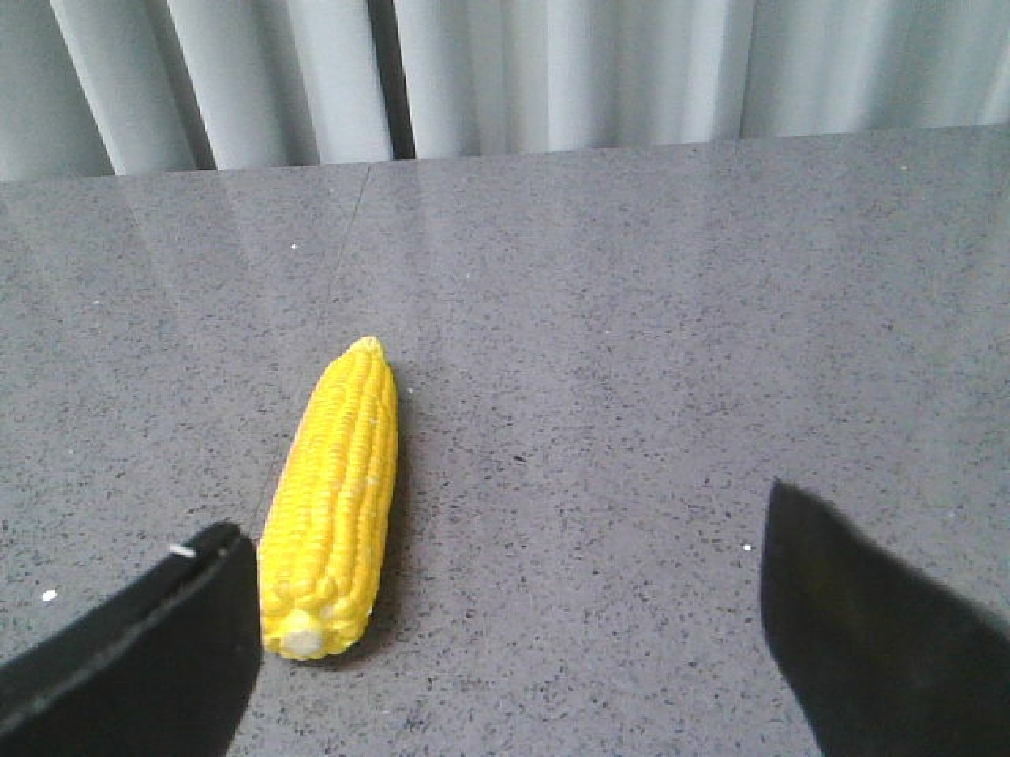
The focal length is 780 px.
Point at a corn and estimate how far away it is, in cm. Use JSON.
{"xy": [333, 497], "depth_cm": 30.3}
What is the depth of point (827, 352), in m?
0.428
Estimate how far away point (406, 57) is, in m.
0.625
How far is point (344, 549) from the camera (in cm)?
28.7
